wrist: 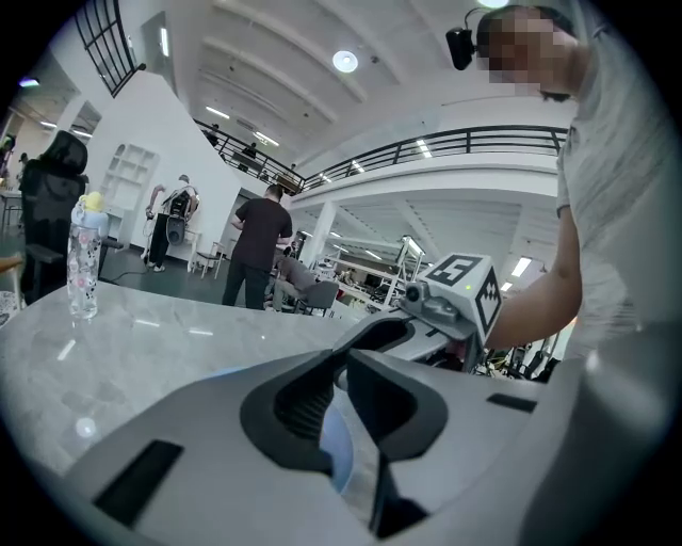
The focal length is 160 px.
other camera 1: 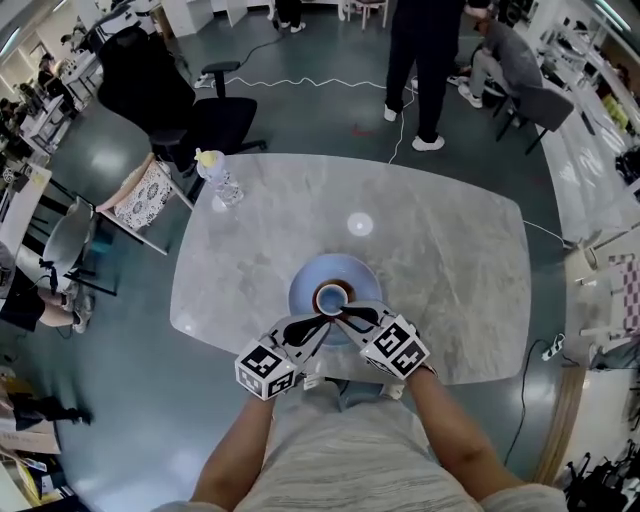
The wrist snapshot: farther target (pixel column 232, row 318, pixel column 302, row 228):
pixel column 302, row 228
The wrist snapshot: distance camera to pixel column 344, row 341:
0.17 metres
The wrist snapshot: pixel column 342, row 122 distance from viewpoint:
4.37 metres
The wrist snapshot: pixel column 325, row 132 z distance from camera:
4.97 metres
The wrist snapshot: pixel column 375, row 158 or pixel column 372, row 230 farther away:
pixel column 372, row 230
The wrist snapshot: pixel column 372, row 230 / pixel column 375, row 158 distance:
2.32 metres
